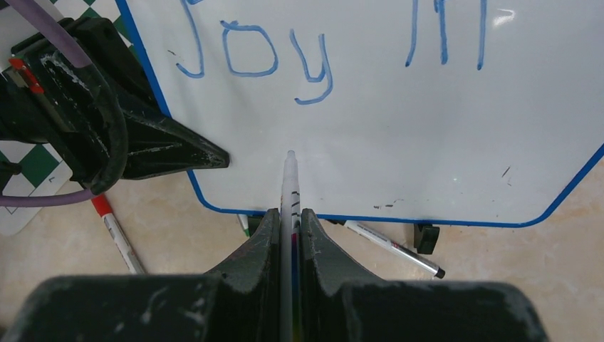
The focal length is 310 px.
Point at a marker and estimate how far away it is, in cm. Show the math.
Location: (380, 240)
Edges: (347, 221), (444, 275)
Size in pixels = sqrt((444 - 347)^2 + (275 - 221)^2) = 111 px
Actual size: about 9.9 cm
Depth = focal length * actual size / size in pixels = 310 * 9.9 / 111 = 27.6 cm
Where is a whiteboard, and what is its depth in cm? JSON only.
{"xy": [436, 117], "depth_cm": 19.9}
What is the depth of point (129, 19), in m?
0.174
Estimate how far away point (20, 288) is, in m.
0.318
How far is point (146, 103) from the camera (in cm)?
20.7
